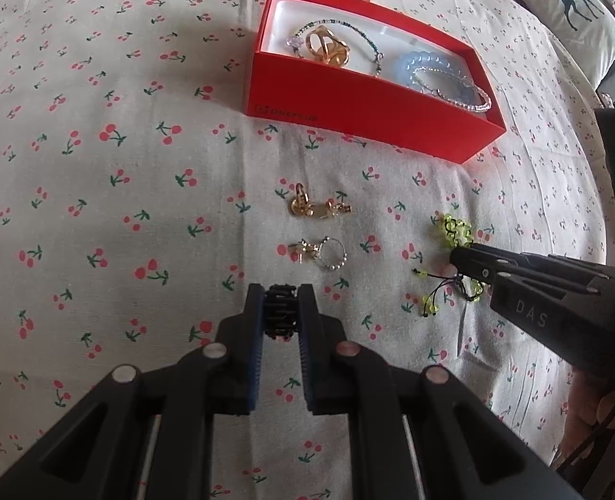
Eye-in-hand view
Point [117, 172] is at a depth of 13.6 cm.
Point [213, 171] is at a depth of 15.4 cm.
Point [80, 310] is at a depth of 12.0 cm.
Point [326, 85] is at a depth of 14.4 cm.
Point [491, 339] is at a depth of 17.6 cm.
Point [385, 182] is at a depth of 18.6 cm.
